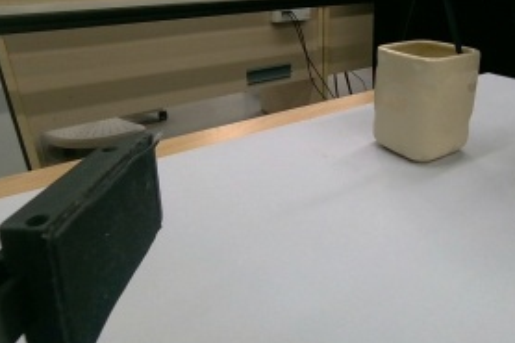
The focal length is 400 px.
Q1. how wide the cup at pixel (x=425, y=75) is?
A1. Something like 9.7cm.

